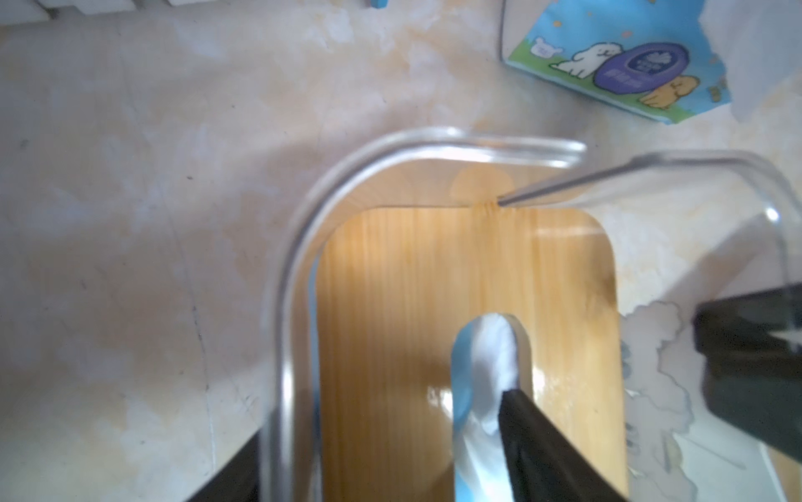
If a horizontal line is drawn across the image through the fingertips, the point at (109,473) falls below it.
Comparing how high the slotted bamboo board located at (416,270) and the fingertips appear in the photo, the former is higher.
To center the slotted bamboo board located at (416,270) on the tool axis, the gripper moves 0.3 centimetres to the right and 4.5 centimetres up.
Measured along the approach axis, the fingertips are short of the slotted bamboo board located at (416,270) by 1.0 centimetres.
